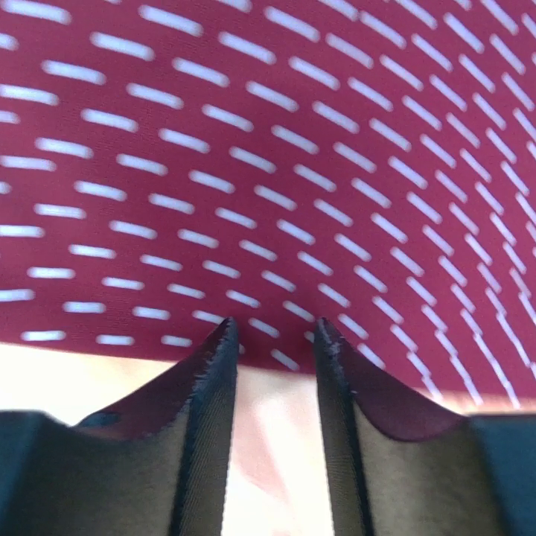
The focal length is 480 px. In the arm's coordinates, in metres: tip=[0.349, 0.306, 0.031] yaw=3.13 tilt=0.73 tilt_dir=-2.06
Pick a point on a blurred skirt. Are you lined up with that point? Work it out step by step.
Blurred skirt: at (313, 146)
Where the gripper would land, going straight down: (267, 313)
Offset right in the image: about 0.016 m
Offset up in the image: about 0.052 m
Image right, in the arm's axes = (cos(yaw), sin(yaw)) = (cos(3.13), sin(3.13)) = (-1.000, 0.012)
Image up, in the arm's axes = (-sin(yaw), cos(yaw)) = (-0.012, -1.000)
Move = offset right * image right + offset up * image up = 0.016 * (-1.000, 0.012) + 0.052 * (-0.012, -1.000) = (-0.017, -0.052) m
Goal = tip + move = (0.349, 0.306) + (-0.017, -0.052) = (0.332, 0.254) m
Distance to move = sqrt((-0.017)^2 + (-0.052)^2) = 0.055 m
Lined up (within 0.02 m)? 0.055 >= 0.02, so no
